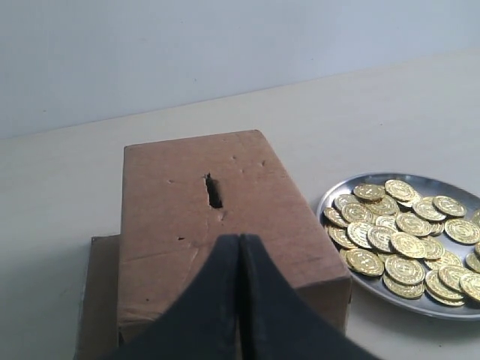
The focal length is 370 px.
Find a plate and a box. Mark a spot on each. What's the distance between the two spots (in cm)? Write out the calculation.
Plate: pixel (450, 310), depth ≈ 31.0 cm
Box: pixel (262, 195), depth ≈ 27.8 cm
Offset across the image ≈ 18.6 cm
Depth offset = 31.0 − 27.8 = 3.2 cm
Total distance = √(offset across the image² + depth offset²) = √(18.6² + 3.2²) = 18.9 cm
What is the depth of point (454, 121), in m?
0.596
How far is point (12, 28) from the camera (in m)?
0.514
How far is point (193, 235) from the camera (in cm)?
24.5
